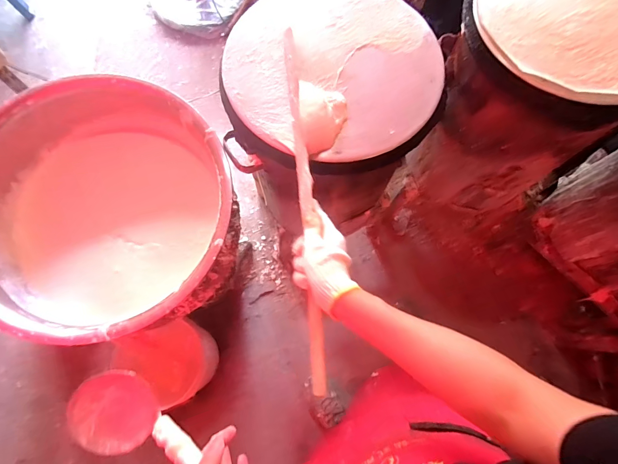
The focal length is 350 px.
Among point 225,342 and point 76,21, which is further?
point 76,21

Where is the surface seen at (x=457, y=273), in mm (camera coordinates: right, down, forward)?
(583, 163, 1380)

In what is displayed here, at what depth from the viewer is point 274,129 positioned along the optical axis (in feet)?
1.871

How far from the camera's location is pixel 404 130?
578 mm

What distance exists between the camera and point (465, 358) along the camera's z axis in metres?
0.354

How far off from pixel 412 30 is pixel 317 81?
0.205 meters

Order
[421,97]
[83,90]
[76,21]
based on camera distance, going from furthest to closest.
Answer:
[76,21]
[83,90]
[421,97]

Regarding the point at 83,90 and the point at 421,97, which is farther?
the point at 83,90

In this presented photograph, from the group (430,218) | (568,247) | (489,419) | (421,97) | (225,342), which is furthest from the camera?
(430,218)

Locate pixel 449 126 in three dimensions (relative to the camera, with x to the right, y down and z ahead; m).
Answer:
(0.332, -0.247, 0.830)

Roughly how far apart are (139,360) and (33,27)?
169.9 cm

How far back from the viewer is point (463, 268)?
1.372 metres

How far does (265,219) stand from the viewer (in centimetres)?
138.7

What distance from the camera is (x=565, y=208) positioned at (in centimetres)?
100.0

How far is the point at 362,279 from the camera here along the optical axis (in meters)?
1.383

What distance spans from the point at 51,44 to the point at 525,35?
6.384 ft

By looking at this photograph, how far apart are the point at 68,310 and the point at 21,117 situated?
41.0 centimetres

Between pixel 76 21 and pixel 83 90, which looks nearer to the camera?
pixel 83 90

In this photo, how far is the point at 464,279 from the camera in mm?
1383

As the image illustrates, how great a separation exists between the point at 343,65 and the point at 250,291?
902 mm

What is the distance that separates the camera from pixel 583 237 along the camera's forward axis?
964mm

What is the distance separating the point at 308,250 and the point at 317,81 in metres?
0.306

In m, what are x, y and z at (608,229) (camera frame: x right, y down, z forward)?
(0.737, -0.006, 0.867)
